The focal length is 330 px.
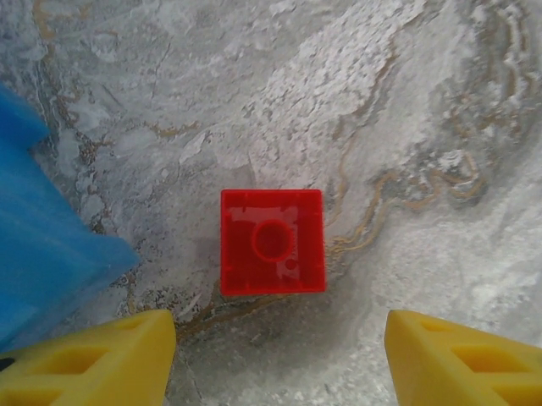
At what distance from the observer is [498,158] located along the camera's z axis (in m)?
0.141

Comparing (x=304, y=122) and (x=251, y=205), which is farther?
(x=304, y=122)

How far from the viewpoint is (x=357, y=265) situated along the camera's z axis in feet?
0.418

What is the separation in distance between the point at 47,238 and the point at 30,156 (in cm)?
7.8

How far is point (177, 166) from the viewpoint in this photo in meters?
0.124

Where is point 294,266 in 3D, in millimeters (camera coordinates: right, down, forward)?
(6, 19, 104)

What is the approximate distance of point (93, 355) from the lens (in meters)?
0.070

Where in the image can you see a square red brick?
[271,241]

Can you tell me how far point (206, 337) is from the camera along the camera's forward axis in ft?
0.384

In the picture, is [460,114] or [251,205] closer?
[251,205]

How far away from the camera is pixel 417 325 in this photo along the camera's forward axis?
0.254 feet

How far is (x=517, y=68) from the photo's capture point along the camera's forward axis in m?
0.149

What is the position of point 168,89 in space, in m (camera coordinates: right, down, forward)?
(-0.041, -0.044, 0.128)

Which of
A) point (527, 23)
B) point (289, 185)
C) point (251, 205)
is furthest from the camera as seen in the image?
point (527, 23)

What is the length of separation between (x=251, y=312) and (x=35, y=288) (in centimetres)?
7.4

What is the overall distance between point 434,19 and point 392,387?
0.156 meters

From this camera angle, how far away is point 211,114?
0.129 m

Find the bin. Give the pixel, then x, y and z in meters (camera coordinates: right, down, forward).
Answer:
(41, 246), at (-0.042, 0.008, 0.059)

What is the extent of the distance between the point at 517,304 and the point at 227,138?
0.134m
